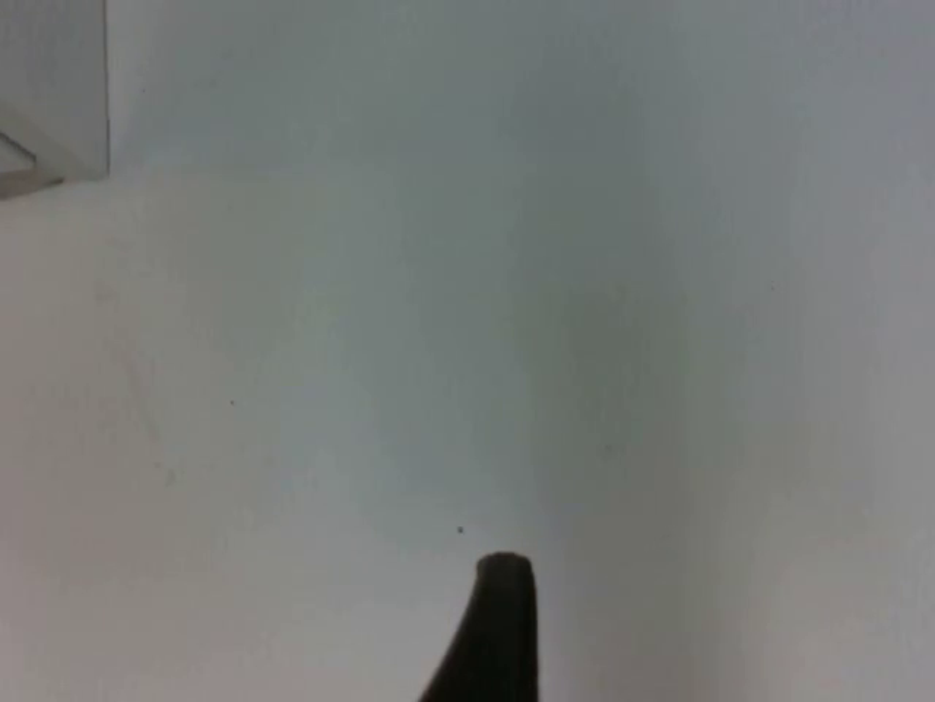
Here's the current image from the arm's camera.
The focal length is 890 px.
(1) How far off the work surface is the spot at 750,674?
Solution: It's 0.0 centimeters up.
